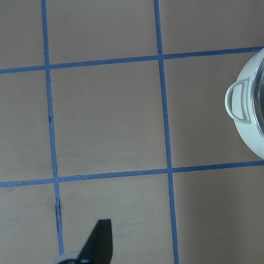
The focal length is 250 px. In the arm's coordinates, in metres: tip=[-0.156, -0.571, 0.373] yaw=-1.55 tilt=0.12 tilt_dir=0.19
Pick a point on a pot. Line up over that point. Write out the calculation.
Pot: pixel (243, 132)
Spot straight below the gripper: (177, 162)
Gap right in the image: about 0.120 m
Gap up in the image: about 0.061 m
Image right, in the arm's axes = (cos(yaw), sin(yaw)) = (cos(-1.55), sin(-1.55)) = (0.021, -1.000)
Image up, in the arm's axes = (-sin(yaw), cos(yaw)) = (1.000, 0.021)
Move = gap right * image right + gap up * image up = 0.120 * (0.021, -1.000) + 0.061 * (1.000, 0.021) = (0.064, -0.119) m
Target = tip + move = (-0.156, -0.571) + (0.064, -0.119) = (-0.092, -0.690) m
Distance to move = sqrt(0.064^2 + (-0.119)^2) = 0.135 m
Lined up to begin with (within 0.02 m)? 0.135 >= 0.02, so no
